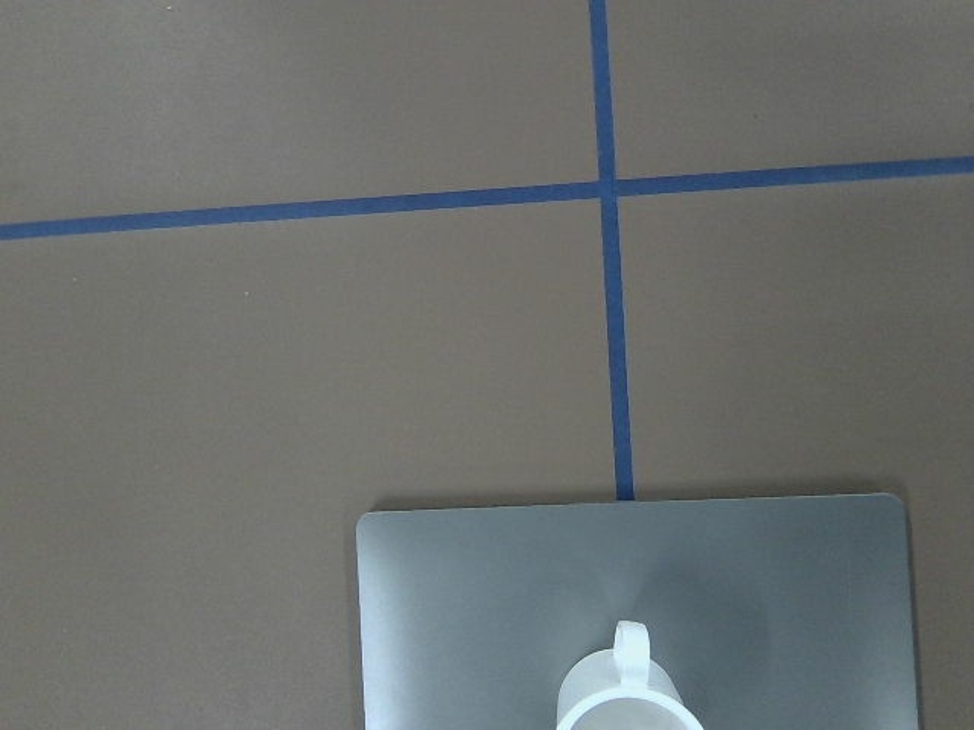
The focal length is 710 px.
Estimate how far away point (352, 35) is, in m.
0.43
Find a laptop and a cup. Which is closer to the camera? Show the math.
Laptop: pixel (457, 609), depth ≈ 40.2 cm
Cup: pixel (627, 694), depth ≈ 33.0 cm
Depths: 33.0 < 40.2
Closer: cup
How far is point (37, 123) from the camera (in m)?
0.45
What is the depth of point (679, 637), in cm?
39.0
